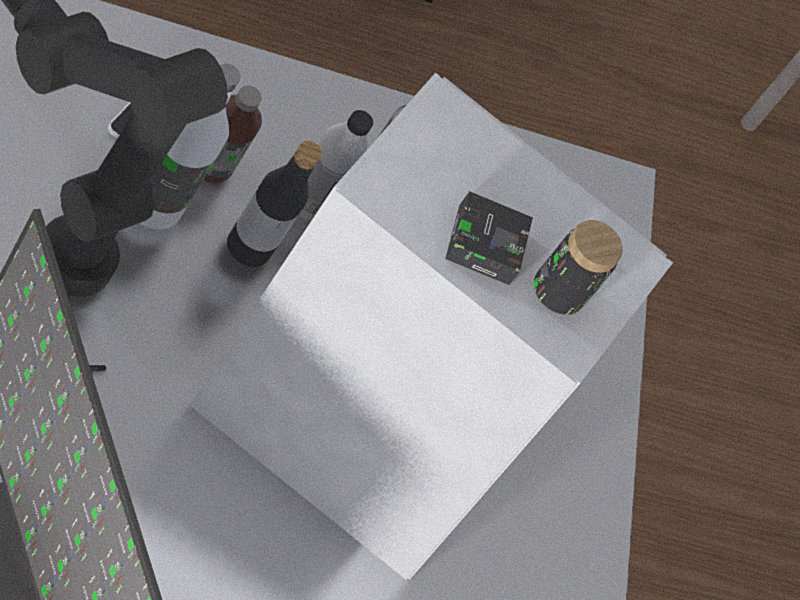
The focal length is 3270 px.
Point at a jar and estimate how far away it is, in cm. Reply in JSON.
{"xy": [578, 267], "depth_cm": 347.1}
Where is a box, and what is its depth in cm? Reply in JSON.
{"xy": [489, 238], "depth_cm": 352.4}
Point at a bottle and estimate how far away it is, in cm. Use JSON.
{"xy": [336, 158], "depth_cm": 402.1}
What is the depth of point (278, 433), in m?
3.88
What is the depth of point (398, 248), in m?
3.53
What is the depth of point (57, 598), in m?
3.60
